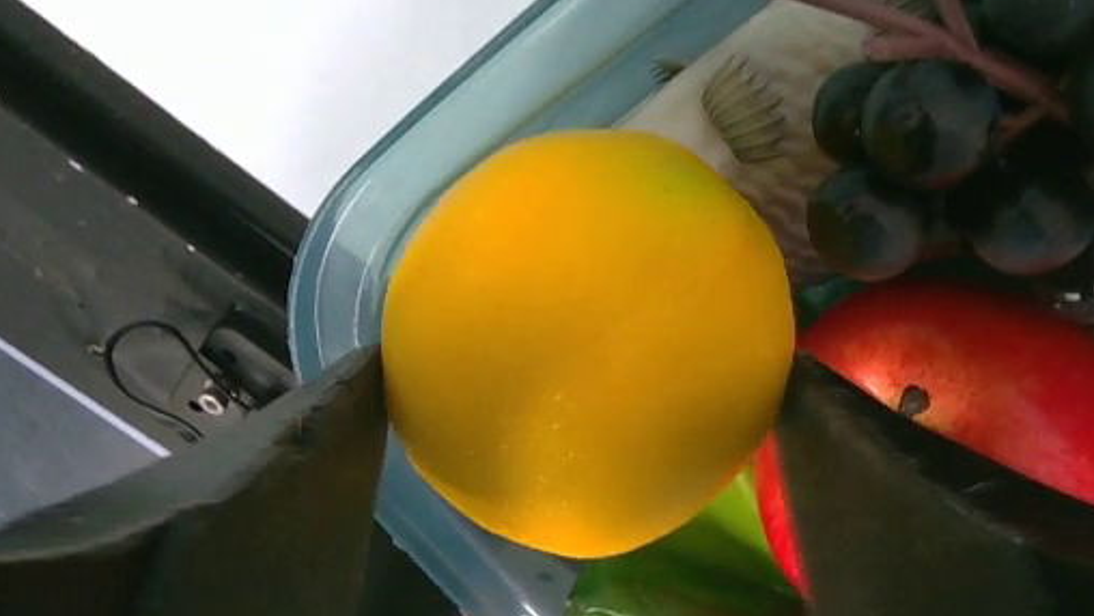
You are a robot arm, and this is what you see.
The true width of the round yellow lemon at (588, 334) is 64 mm.
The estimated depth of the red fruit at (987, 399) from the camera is 145 mm.
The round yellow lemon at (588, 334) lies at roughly 117 mm from the camera.
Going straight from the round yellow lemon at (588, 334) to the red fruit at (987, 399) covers 76 mm.
